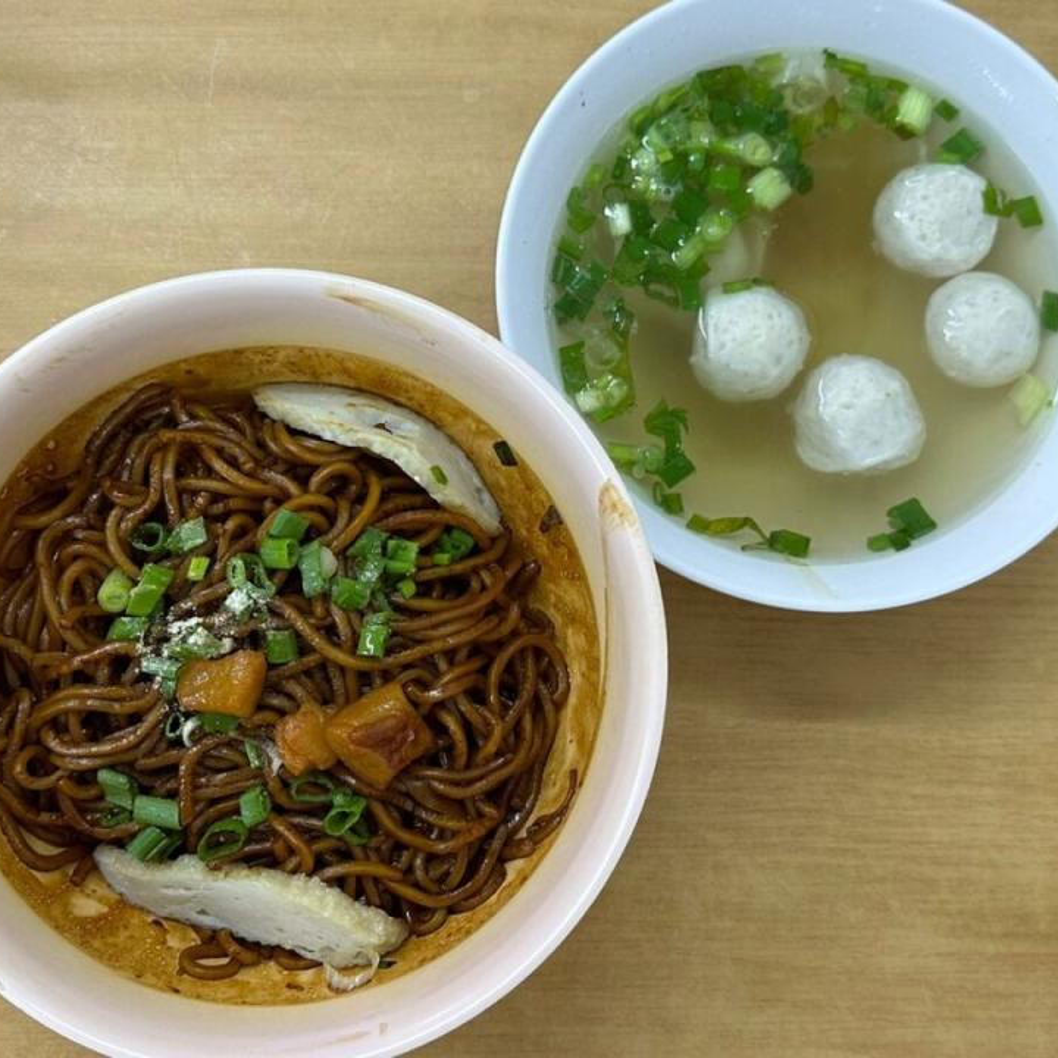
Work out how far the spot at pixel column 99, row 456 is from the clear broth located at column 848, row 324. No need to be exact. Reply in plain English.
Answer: Close to 8 inches.
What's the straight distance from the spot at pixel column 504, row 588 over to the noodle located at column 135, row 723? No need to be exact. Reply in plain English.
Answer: Roughly 3 inches.
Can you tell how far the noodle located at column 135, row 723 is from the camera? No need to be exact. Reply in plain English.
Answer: It's about 15 inches away.
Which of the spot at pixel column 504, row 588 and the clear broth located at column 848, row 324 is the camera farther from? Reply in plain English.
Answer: The clear broth located at column 848, row 324 sits farther back.
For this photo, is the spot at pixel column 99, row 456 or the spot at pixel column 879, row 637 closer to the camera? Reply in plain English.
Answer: That's the spot at pixel column 99, row 456.
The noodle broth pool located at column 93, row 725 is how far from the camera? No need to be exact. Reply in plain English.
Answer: 15 inches, roughly.
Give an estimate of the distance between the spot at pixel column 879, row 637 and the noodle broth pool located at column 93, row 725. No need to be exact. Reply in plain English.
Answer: Around 8 inches, point to point.
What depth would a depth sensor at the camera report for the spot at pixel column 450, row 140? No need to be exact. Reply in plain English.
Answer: It's roughly 17 inches from the lens.
